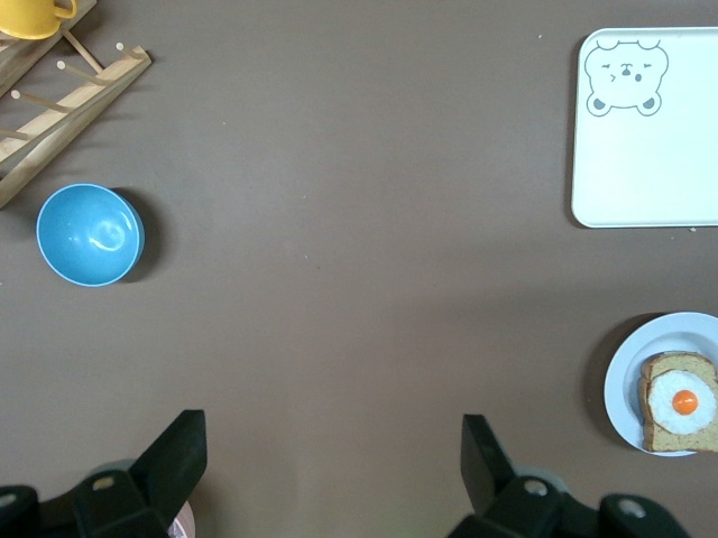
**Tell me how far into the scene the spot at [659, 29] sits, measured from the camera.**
It's 0.586 metres away.

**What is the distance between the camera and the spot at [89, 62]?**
About 0.579 metres.

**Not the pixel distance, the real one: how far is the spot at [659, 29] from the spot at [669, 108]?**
Close to 0.105 metres.

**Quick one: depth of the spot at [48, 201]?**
Estimated at 0.560 metres.

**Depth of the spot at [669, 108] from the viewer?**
The camera is 0.602 metres from the spot at [669, 108].

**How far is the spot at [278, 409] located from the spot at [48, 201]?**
Somewhere around 0.422 metres.

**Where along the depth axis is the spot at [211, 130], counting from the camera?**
Looks like 0.600 metres.

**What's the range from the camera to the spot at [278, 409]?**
About 0.656 metres from the camera.

